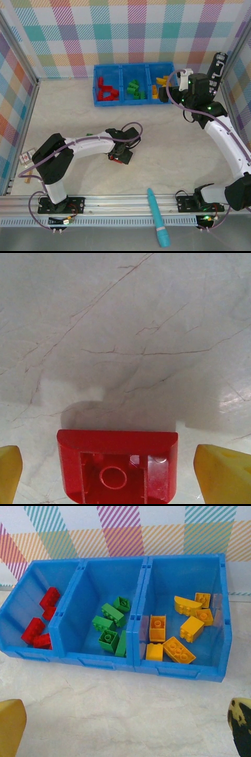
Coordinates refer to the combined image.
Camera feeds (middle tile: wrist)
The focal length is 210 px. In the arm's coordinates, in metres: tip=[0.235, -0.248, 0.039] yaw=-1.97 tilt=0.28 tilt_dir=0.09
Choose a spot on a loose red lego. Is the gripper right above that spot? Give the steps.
Loose red lego: pixel (117, 470)
Going straight down, the gripper lands at: (107, 453)
Offset right in the picture ≈ 0.004 m
Offset up in the picture ≈ -0.010 m
Picture right, in the arm's axes = (cos(yaw), sin(yaw)) = (cos(-1.97), sin(-1.97)) = (-0.389, -0.921)
Picture up, in the arm's axes = (-sin(yaw), cos(yaw)) = (0.921, -0.389)
Move = offset right · picture right + offset up · picture up = 0.004 · (-0.389, -0.921) + (-0.010) · (0.921, -0.389) = (-0.011, 0.000) m
Goal = tip + move = (0.235, -0.248) + (-0.011, 0.000) = (0.224, -0.248) m
Distance to move = √((-0.011)² + 0.000²) = 0.011 m
Lined up (within 0.02 m)? 0.011 < 0.02, so yes
